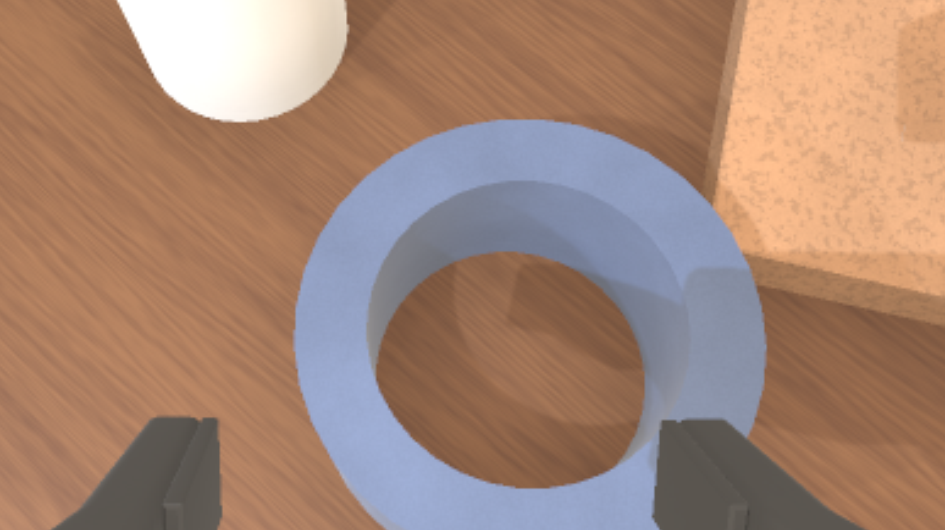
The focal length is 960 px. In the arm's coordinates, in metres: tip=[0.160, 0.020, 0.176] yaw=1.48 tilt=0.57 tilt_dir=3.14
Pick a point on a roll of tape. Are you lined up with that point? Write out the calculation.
Roll of tape: pixel (555, 218)
Going straight down, the gripper lands at: (432, 525)
Gap right in the picture ≈ 0.035 m
Gap up in the picture ≈ 0.082 m
Picture right, in the arm's axes = (cos(yaw), sin(yaw)) = (cos(1.48), sin(1.48)) = (0.091, 0.996)
Picture up, in the arm's axes = (-sin(yaw), cos(yaw)) = (-0.996, 0.091)
Move = gap right * picture right + gap up * picture up = 0.035 * (0.091, 0.996) + 0.082 * (-0.996, 0.091) = (-0.078, 0.042) m
New position = tip + move = (0.160, 0.020) + (-0.078, 0.042) = (0.082, 0.062) m
Distance to move = sqrt((-0.078)^2 + 0.042^2) = 0.089 m
Lined up (within 0.02 m)? 0.089 >= 0.02, so no
